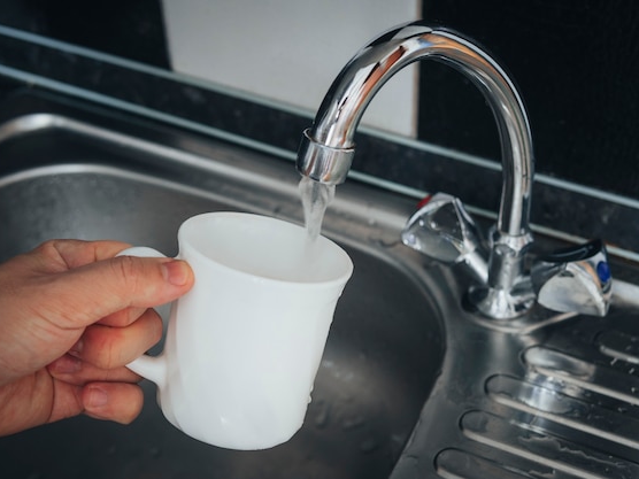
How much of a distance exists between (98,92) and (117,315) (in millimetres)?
452

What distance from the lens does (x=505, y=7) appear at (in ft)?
2.23

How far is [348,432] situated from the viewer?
30.4 inches

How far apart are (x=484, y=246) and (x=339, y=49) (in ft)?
0.76

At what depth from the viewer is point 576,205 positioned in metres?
0.73

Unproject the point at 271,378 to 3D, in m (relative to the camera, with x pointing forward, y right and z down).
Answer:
(0.49, -0.03, 0.08)

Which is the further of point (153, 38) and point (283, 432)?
point (153, 38)

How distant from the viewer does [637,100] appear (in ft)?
2.19

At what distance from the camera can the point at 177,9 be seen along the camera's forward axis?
846mm

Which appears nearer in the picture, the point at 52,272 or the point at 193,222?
the point at 193,222

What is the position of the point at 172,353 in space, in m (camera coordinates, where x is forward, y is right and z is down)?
(0.51, -0.09, 0.07)

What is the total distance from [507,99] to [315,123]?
151 millimetres

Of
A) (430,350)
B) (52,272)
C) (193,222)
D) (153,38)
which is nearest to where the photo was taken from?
(193,222)

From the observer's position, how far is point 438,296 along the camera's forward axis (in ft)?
2.34

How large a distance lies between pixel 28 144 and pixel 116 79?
0.39ft

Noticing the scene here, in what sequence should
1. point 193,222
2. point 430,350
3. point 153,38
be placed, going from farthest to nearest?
point 153,38 > point 430,350 > point 193,222

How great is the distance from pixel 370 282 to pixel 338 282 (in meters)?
0.31

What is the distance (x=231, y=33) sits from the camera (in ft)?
2.72

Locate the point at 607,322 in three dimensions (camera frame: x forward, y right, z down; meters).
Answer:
(0.69, 0.23, 0.07)

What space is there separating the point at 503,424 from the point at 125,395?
0.28m

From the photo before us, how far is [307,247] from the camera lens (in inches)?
20.0

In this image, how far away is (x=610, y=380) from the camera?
2.10 ft

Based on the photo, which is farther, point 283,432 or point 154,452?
point 154,452
